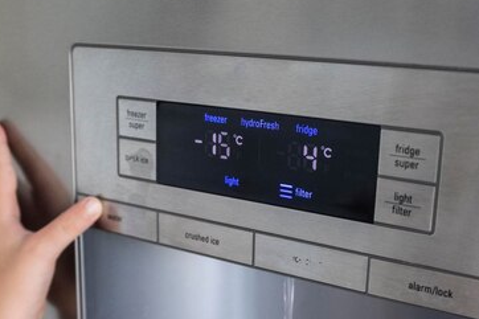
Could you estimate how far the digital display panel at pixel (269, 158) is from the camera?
64.4 centimetres
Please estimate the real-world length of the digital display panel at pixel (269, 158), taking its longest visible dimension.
10.5 centimetres
